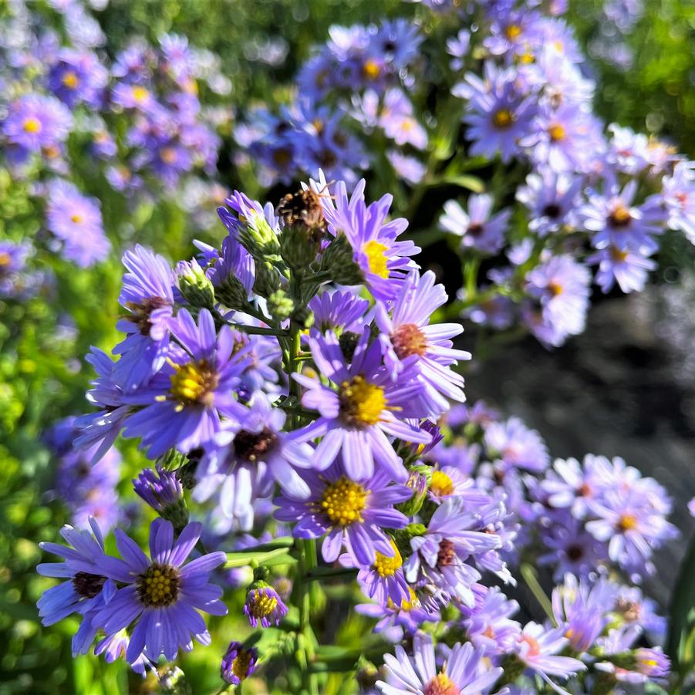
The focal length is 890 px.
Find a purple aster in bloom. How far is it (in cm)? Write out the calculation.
Location: (361, 408)
Endpoints: (327, 332), (396, 480)
Size in the image = sqrt((396 - 327)^2 + (480 - 332)^2) = 163 px
Real size: about 2.9 cm
Depth = focal length * real size / size in the image = 890 * 2.9 / 163 = 15.8 cm
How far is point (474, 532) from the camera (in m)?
0.170
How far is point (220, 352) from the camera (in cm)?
15.1
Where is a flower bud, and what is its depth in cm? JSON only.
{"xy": [194, 284], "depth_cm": 16.0}
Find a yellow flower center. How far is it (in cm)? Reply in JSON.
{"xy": [344, 501], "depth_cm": 15.9}
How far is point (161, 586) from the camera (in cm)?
16.5
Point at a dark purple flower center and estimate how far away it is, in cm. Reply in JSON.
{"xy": [145, 312], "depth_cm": 16.1}
